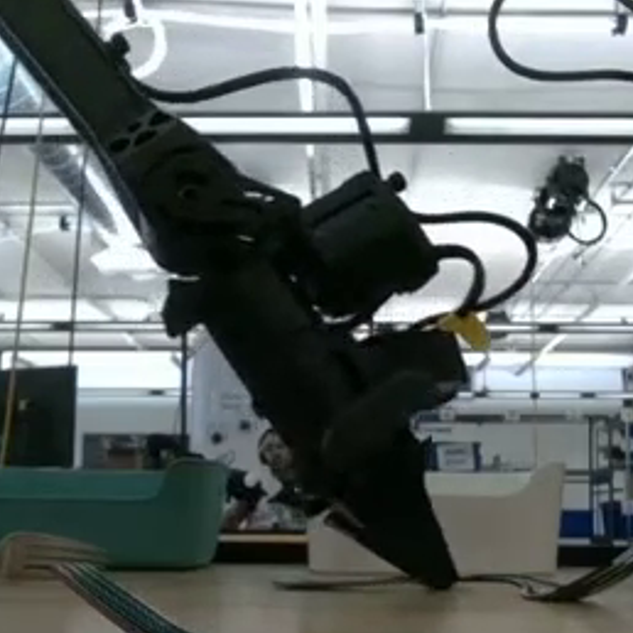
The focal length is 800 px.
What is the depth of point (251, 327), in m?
0.429
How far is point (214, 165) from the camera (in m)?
0.423
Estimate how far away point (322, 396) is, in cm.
41.9
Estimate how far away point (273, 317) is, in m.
0.428
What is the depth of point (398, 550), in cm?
40.8
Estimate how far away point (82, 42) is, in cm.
42.9
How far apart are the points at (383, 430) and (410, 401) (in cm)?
1.9
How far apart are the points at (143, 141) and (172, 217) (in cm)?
4.5
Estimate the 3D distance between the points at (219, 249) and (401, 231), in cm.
10.2
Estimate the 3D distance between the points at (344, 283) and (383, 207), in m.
0.050
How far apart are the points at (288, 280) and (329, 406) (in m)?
0.121
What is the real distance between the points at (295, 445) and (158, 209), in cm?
14.1
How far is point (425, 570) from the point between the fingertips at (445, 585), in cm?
2.3
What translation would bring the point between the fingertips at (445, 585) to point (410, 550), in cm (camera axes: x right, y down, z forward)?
-2.0, -2.1, -1.7
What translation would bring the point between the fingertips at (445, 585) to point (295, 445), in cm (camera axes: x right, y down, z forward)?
-7.9, -7.5, -1.0
